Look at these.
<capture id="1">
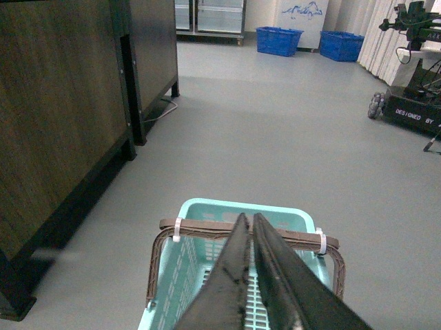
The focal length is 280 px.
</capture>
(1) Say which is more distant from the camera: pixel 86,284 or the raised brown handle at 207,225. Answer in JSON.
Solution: {"result": "pixel 86,284"}
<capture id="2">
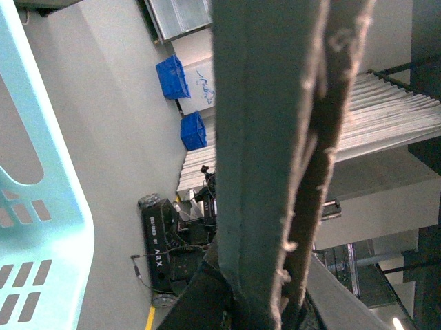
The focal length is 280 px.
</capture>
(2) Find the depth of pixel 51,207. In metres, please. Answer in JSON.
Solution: {"result_m": 0.243}
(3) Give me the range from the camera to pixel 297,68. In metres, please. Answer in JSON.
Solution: {"result_m": 0.042}
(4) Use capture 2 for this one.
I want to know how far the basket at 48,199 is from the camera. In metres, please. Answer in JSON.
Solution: {"result_m": 0.239}
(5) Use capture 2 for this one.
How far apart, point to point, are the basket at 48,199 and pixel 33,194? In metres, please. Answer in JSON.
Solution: {"result_m": 0.013}
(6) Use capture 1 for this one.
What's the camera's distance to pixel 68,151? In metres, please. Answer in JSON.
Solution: {"result_m": 0.701}
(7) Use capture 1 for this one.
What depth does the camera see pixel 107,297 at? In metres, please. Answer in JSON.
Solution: {"result_m": 0.618}
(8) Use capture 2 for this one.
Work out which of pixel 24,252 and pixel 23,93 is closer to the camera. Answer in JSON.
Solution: {"result": "pixel 23,93"}
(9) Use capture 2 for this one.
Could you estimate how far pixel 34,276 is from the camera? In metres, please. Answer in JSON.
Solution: {"result_m": 0.231}
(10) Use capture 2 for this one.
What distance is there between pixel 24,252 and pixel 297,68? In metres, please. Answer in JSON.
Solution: {"result_m": 0.294}
